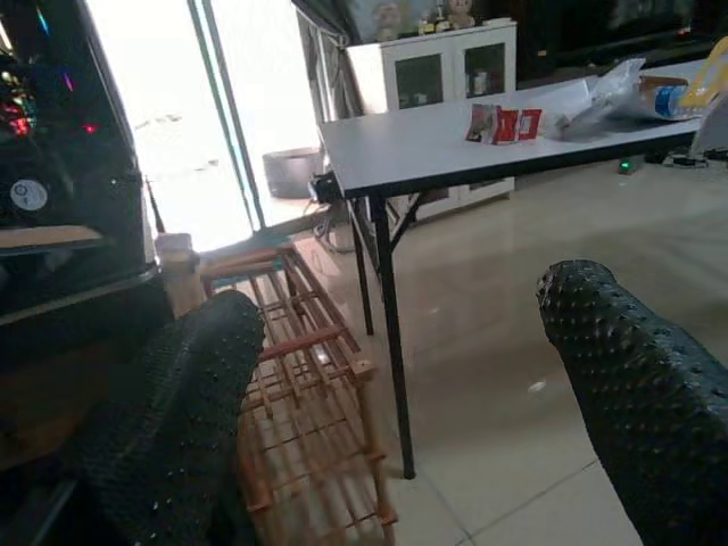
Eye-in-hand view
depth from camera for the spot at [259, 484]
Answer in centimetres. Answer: 72.9 centimetres
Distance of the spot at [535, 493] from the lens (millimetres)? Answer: 964 millimetres
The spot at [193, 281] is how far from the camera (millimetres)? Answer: 1026 millimetres
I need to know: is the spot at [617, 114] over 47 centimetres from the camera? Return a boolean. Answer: True
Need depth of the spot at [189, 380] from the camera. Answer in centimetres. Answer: 7.0 centimetres
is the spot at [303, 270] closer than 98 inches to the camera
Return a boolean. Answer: True
